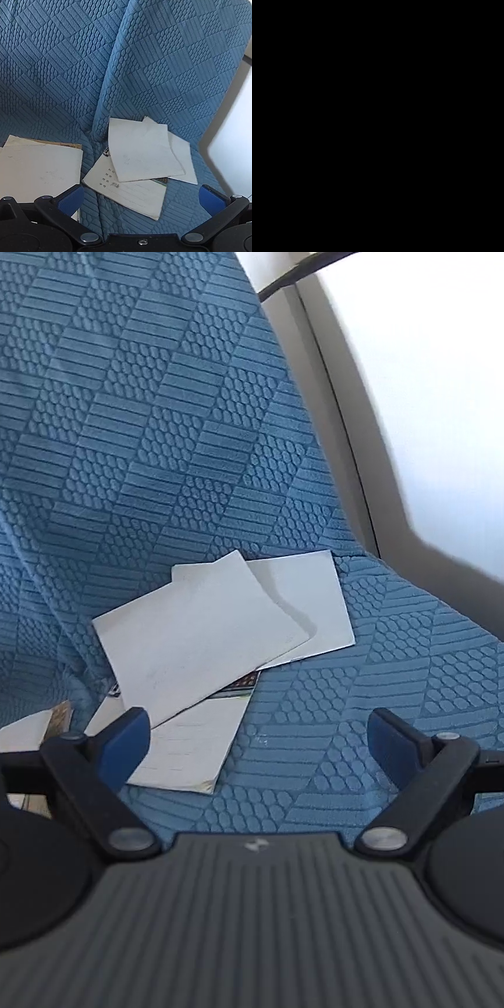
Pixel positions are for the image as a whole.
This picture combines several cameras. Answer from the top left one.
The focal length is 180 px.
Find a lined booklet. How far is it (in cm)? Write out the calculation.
Location: (134, 192)
Edge pixels: (93, 166), (162, 205)
Size in pixels = sqrt((162 - 93)^2 + (205 - 166)^2) = 79 px
True size: about 17.2 cm
Distance from the camera = focal length * true size / size in pixels = 180 * 17.2 / 79 = 39.2 cm
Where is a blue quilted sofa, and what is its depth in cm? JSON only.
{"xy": [167, 64], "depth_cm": 38.4}
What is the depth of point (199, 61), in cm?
40.2
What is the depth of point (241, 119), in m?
0.537
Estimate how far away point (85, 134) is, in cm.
44.6
